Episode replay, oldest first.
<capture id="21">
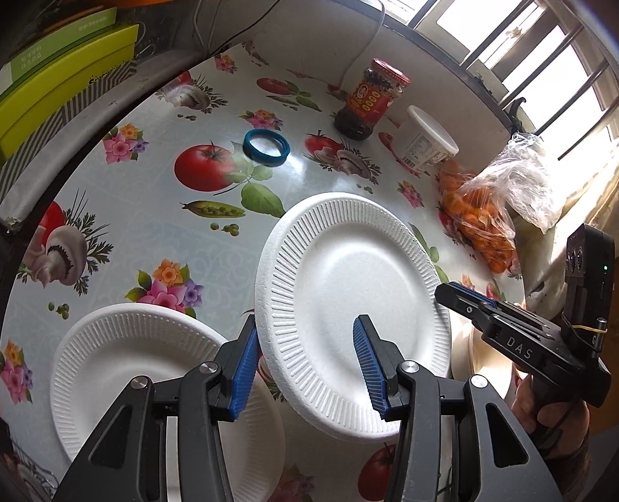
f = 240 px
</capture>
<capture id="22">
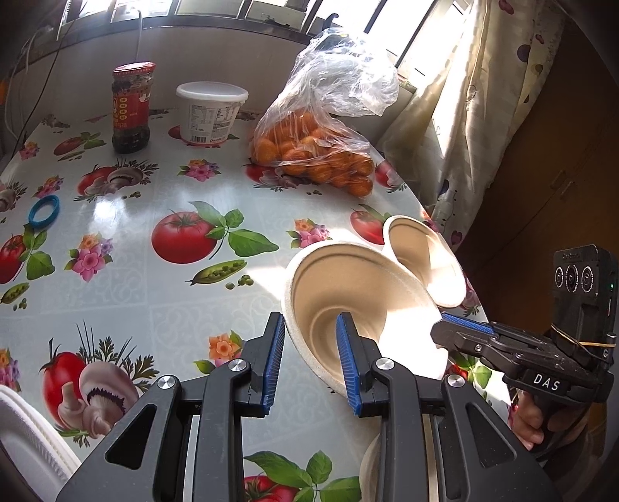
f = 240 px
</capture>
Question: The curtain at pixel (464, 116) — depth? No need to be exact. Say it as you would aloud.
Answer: Forty centimetres

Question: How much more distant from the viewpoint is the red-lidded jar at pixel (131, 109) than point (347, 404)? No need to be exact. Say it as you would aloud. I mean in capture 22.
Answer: Three centimetres

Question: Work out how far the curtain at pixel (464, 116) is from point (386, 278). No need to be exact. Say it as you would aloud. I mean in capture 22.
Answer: Fifty-one centimetres

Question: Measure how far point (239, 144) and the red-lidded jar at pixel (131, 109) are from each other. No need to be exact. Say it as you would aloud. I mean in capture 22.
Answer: Twenty centimetres

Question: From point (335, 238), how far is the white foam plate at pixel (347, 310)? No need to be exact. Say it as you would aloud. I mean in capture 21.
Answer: Five centimetres

